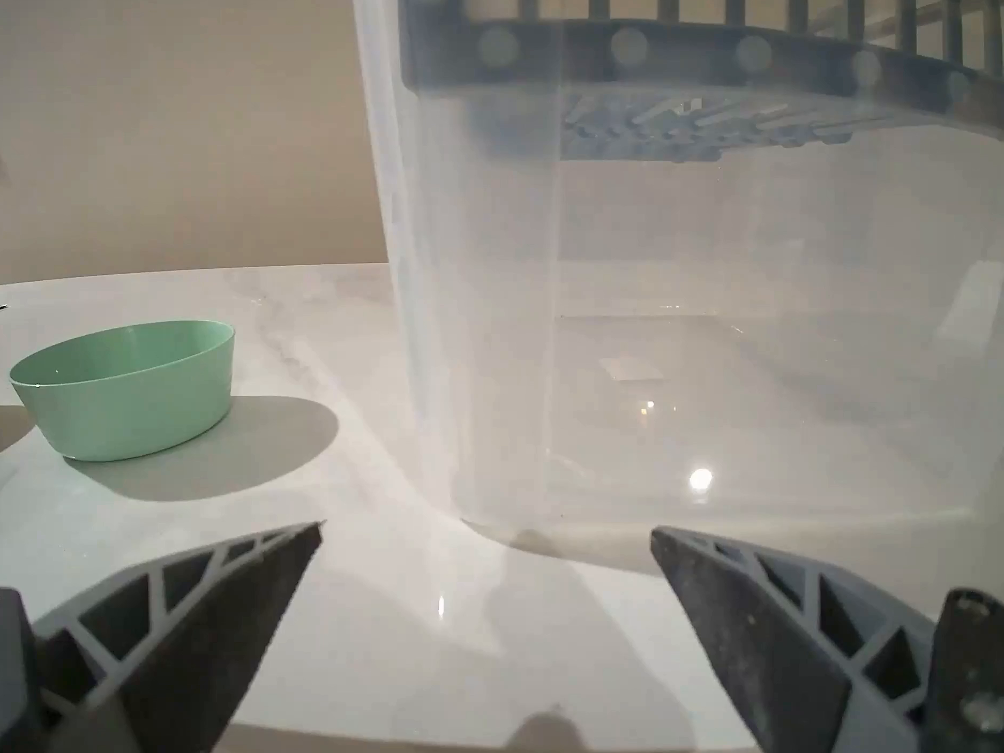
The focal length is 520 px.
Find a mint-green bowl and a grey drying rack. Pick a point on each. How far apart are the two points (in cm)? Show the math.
Mint-green bowl: pixel (124, 390), depth ≈ 22.0 cm
Grey drying rack: pixel (736, 24), depth ≈ 12.0 cm
Offset in the image plane ≈ 24.7 cm
Depth offset = 22.0 - 12.0 = 10.0 cm
Straight-line distance = √(offset in the image plane² + depth offset²) = √(24.7² + 10.0²) = 26.6 cm
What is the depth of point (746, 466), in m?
0.179
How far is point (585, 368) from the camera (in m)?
0.161
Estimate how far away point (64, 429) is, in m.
0.220
